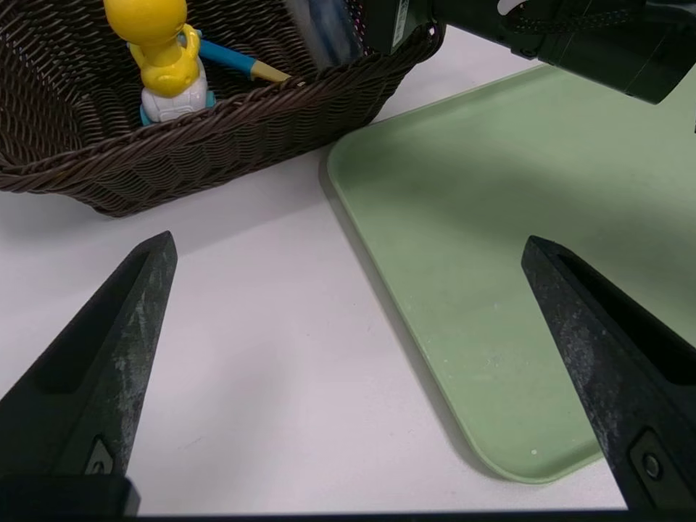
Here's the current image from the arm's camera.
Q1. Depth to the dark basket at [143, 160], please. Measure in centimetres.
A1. 26.4

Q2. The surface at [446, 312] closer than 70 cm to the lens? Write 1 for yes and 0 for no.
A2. 1

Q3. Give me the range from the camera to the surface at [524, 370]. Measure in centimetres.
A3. 29.2

